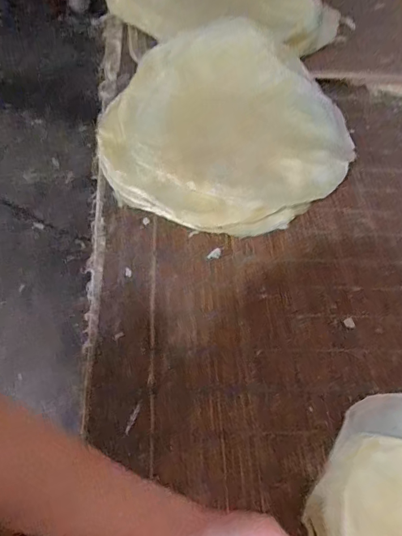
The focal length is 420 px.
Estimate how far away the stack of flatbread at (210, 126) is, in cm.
67.2
